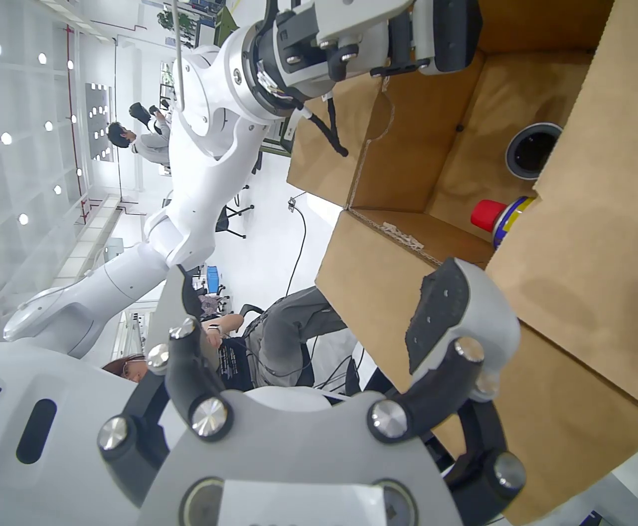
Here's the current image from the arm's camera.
[INFO] depth at the cylinder at (531, 151): 20.5cm.
[INFO] distant one of the can at (491, 214), the spot at pixel (534, 442): The can at (491, 214).
[INFO] distance from camera to the spot at pixel (241, 246): 365.7cm.
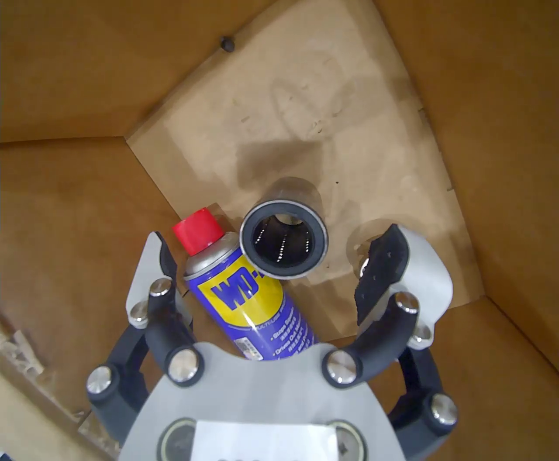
[INFO] depth at the metal cylinder sleeve at (283, 205): 10.9cm.
[INFO] distant one of the spot at pixel (394, 91), the spot at pixel (434, 383): The spot at pixel (394, 91).
[INFO] distance from camera to the red-capped blue spray can at (244, 301): 15.2cm.
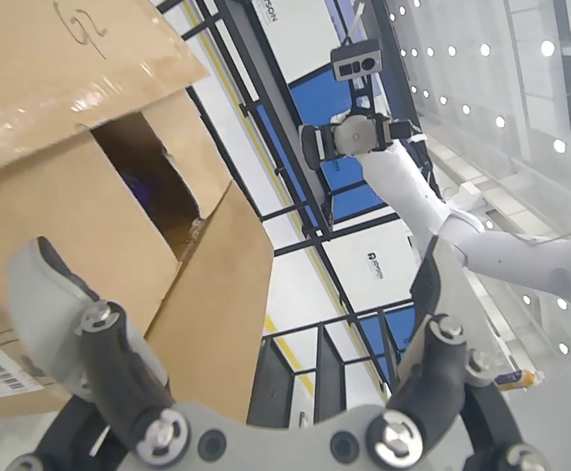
[INFO] depth at the box at (45, 73): 17.0cm.
[INFO] distant one of the spot at pixel (252, 180), the spot at pixel (565, 44): The spot at pixel (565, 44).
[INFO] distance from camera to the spot at pixel (342, 376): 174.5cm.
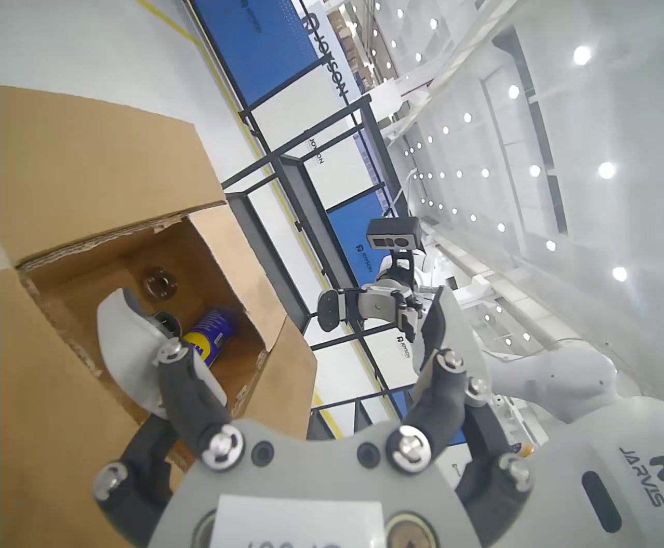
[INFO] depth at the spray can at (210, 335): 39.1cm.
[INFO] distant one of the spot at pixel (283, 75), the spot at pixel (131, 110): The spot at pixel (283, 75).
[INFO] distance from camera to the spot at pixel (514, 22): 363.1cm.
